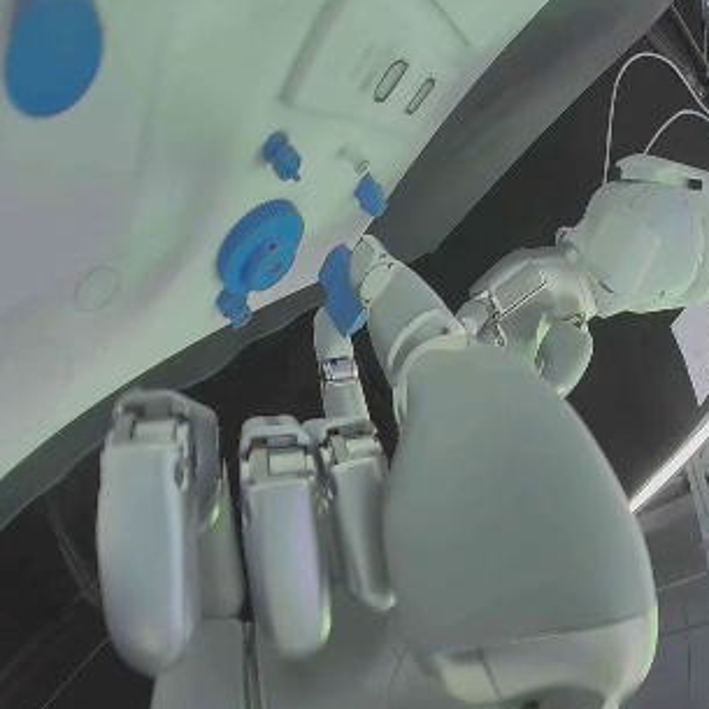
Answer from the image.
Depth reading at the point at (228,314) (inches)? around 8.6 inches
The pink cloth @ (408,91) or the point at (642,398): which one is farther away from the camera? not in view
How far away does the point at (645,389) sit from the point where this was shot (inches)? around 29.4 inches
how far away is the gear @ (261,249) from the camera in this shot
Use inches. around 7.3 inches
